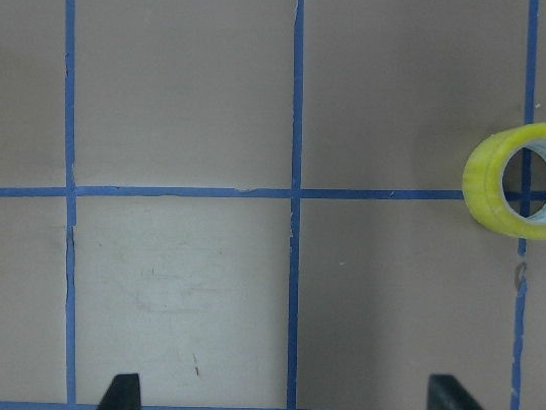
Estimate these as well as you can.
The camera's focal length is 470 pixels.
- How far forward of the tool tip is the yellow tape roll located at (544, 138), along the tool axis?
- 30.3 cm
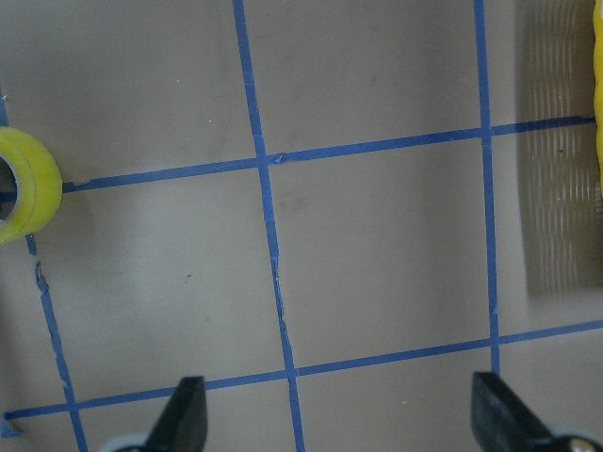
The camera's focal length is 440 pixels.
- How far forward of the tool tip is the yellow tape roll located at (34, 169), along the tool axis?
- 24.6 cm
